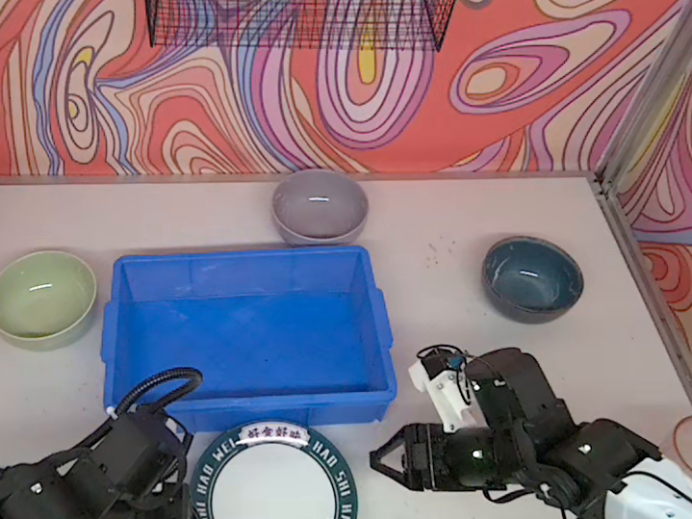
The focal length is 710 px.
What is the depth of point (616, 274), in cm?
113.4
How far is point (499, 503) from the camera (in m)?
0.679
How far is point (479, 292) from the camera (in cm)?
107.9
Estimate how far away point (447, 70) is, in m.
1.138
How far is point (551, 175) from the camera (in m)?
1.291
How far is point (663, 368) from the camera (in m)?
1.018
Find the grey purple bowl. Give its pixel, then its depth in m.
(320, 205), 1.157 m
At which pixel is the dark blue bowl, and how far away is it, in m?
(530, 280), 1.090 m
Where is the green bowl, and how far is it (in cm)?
(38, 299), 105.3 cm
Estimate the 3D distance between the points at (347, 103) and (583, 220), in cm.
45.6
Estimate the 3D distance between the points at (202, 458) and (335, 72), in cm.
63.5
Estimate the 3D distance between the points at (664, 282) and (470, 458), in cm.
65.5
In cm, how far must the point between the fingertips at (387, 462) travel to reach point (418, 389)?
10.0
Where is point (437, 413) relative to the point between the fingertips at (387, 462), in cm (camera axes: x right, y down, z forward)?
3.8, -7.3, -7.0
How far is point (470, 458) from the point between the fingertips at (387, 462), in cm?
13.2
